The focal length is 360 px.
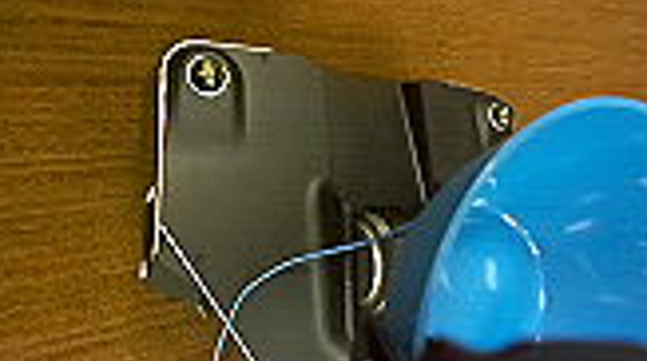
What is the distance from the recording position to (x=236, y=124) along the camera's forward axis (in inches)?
18.38

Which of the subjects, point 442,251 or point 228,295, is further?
point 228,295

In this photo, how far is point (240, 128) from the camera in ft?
1.534

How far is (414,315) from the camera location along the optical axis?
122 mm

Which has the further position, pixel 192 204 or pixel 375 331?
pixel 192 204

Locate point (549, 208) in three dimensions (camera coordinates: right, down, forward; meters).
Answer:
(0.104, 0.013, 0.166)

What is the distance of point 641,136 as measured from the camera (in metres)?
0.141

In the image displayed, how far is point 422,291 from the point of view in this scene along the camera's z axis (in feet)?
0.404

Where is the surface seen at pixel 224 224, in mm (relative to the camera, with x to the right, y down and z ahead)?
(-119, 52, 432)

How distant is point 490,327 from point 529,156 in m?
0.083

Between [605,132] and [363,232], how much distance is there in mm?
310

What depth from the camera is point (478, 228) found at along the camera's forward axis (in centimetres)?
17.2

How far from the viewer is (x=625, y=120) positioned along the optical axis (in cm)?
13.5

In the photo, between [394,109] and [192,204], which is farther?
[394,109]

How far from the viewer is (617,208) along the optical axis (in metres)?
0.158

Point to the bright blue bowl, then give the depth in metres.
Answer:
(545, 240), 0.174 metres

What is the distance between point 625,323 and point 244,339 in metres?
0.353

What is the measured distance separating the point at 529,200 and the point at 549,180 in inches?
0.50
